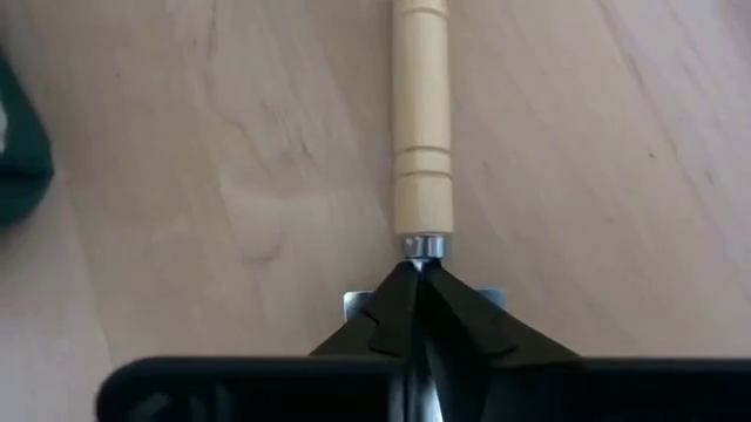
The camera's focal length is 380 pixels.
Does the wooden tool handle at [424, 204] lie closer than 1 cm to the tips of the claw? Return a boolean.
False
